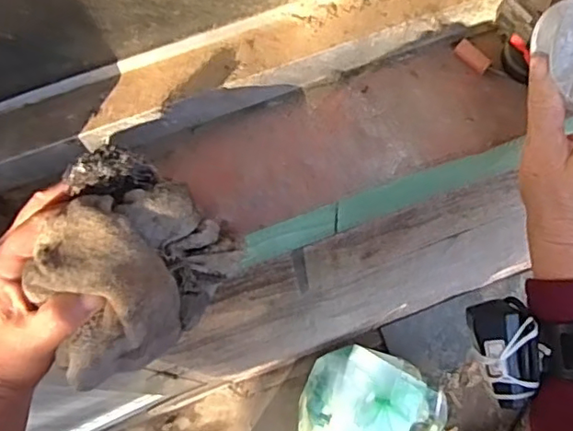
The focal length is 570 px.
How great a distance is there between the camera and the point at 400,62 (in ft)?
1.45

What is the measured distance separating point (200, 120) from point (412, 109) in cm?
15.9

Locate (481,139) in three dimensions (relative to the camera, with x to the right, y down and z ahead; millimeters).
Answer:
(146, -57, 424)

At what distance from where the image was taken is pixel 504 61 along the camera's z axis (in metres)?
0.44

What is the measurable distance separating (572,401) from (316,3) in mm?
321

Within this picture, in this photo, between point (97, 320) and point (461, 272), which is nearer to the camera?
point (97, 320)

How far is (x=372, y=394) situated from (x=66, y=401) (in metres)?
0.57

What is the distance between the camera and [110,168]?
13.12 inches

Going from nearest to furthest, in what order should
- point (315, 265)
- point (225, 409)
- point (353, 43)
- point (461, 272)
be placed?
point (353, 43), point (315, 265), point (461, 272), point (225, 409)

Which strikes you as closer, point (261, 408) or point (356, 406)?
point (356, 406)

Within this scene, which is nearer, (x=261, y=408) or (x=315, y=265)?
(x=315, y=265)

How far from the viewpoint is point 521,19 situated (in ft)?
1.30

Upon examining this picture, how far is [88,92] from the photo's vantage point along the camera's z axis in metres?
0.40

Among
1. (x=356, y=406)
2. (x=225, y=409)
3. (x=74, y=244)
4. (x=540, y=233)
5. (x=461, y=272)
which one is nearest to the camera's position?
(x=74, y=244)

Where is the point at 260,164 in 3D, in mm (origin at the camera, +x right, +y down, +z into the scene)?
(-19, -38, 425)

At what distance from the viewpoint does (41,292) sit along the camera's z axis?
1.089 feet

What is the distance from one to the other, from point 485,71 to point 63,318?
13.43 inches

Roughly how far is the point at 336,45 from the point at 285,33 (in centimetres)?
3.7

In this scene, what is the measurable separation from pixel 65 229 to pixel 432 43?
0.30 m

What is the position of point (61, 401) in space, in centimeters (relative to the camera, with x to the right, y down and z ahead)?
(-33.4, 27.7, 86.0)

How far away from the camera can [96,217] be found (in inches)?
12.55

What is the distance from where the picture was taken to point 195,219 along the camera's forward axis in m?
0.35

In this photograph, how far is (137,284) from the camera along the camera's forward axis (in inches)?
12.53
